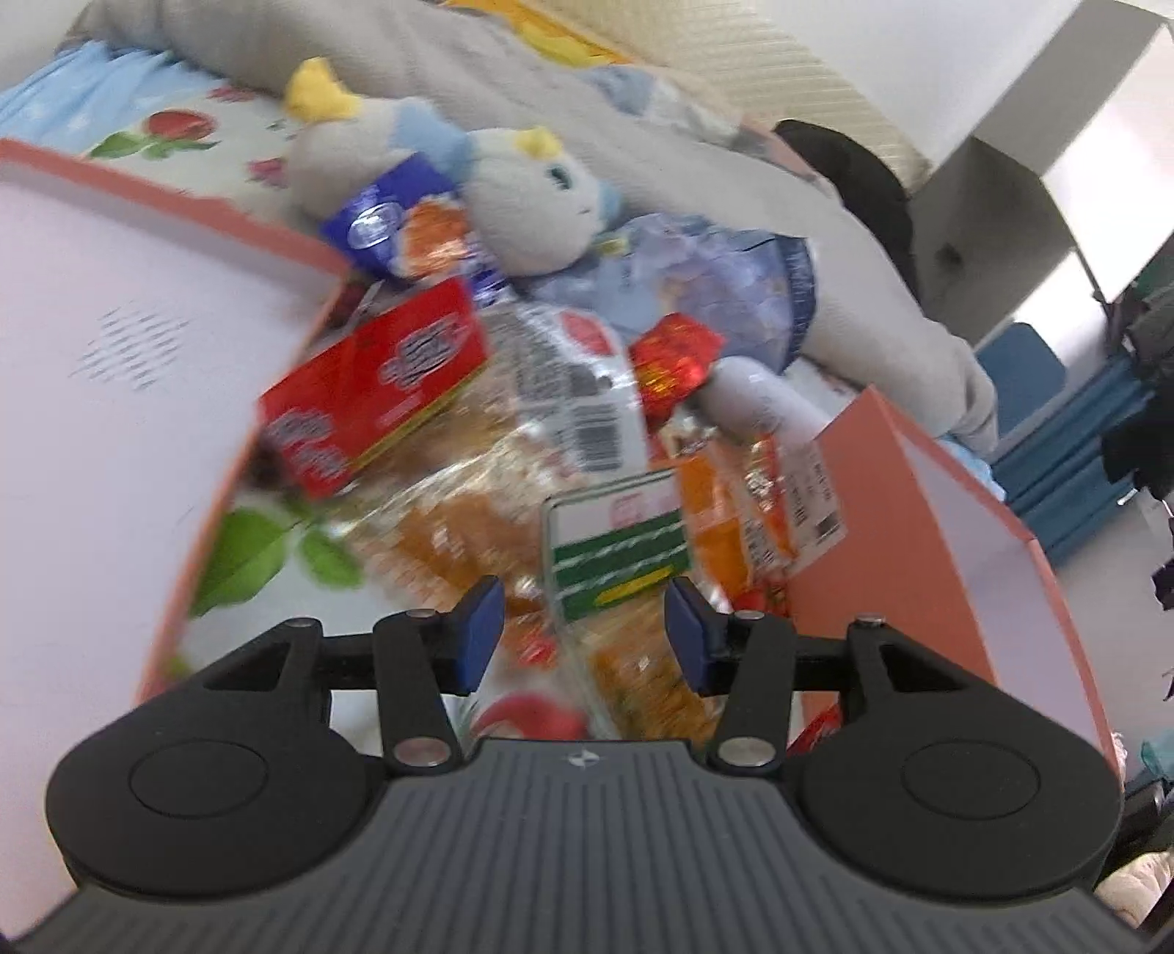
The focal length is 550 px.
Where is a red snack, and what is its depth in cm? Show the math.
Location: (674, 356)
Endpoints: (639, 338), (693, 390)
Apparent size = √((693 - 639)² + (390 - 338)²) = 75 px
Real size ≈ 5.6 cm
Depth = focal length · real size / apparent size = 550 · 5.6 / 75 = 41.1 cm
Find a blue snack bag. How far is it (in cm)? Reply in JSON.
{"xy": [405, 230], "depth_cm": 26.0}
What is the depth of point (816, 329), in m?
0.632
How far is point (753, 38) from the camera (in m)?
1.379
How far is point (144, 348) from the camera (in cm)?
19.4
